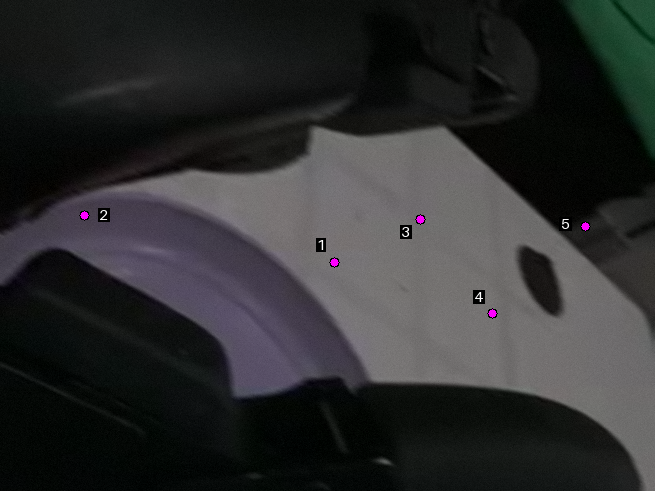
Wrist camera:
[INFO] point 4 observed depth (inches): 21.4
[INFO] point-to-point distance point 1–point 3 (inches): 4.3
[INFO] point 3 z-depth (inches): 20.8
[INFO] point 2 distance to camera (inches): 11.6
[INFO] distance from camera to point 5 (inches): 38.5
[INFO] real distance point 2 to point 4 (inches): 12.5
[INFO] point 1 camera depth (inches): 17.2
